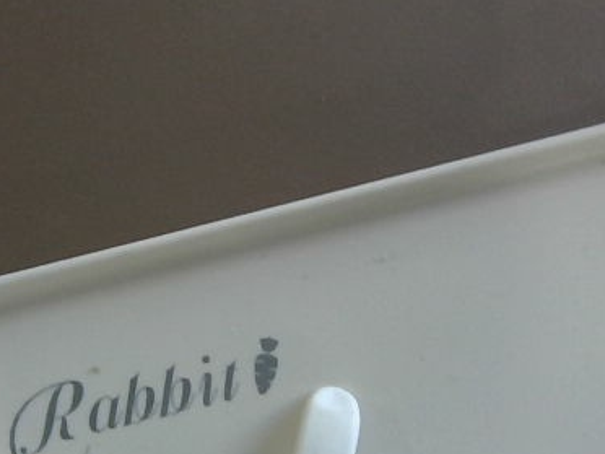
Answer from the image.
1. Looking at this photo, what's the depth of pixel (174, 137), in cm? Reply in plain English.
About 22.9 cm from the camera.
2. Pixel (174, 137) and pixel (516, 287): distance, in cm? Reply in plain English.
approx 11.2 cm
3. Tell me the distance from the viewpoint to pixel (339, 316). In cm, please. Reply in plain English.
Looks like 22.6 cm.
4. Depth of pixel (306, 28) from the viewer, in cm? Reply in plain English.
Maybe 23.2 cm.
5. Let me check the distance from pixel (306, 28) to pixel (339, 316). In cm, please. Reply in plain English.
~8.8 cm
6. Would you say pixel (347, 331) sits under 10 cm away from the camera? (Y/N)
N.
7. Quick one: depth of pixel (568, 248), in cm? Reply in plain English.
I'd estimate 22.8 cm.
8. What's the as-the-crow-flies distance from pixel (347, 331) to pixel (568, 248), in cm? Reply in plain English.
approx 6.9 cm
